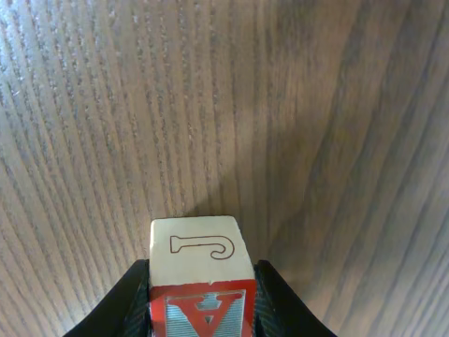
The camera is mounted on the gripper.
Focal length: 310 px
How close are the fingertips to the block, distance-wise, in centimetres? Just the number.
1.5
